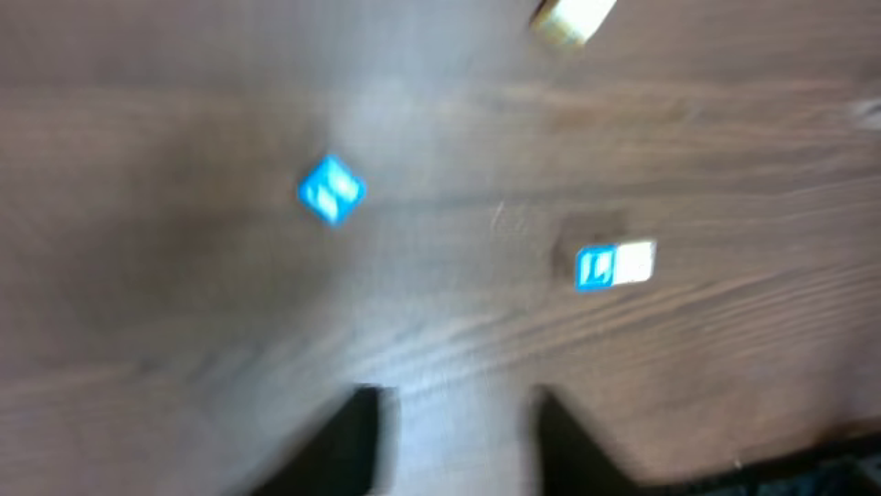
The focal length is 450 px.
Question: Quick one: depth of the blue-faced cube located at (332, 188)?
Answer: 257 mm

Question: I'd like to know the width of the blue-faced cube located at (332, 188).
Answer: 31 mm

